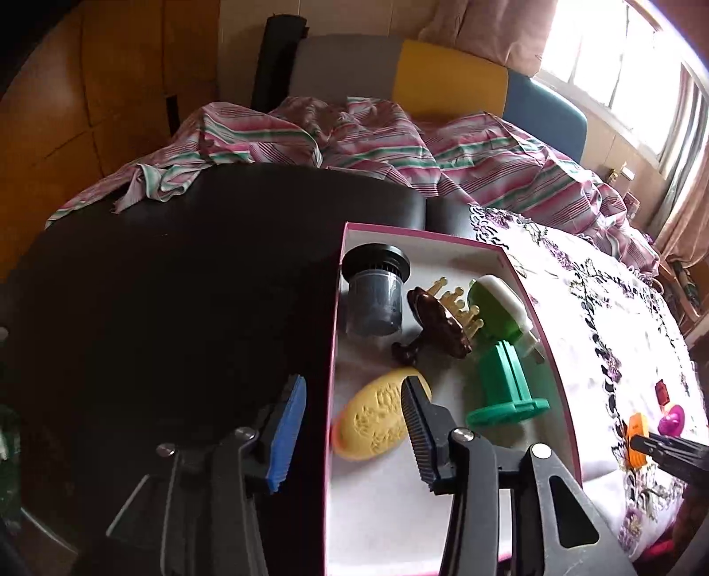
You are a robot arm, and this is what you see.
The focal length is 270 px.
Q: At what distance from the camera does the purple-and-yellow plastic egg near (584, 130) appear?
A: Purple-and-yellow plastic egg not found
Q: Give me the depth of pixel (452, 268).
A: Approximately 11.4 inches
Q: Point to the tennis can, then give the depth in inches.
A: Not in frame
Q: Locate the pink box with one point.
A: (458, 472)
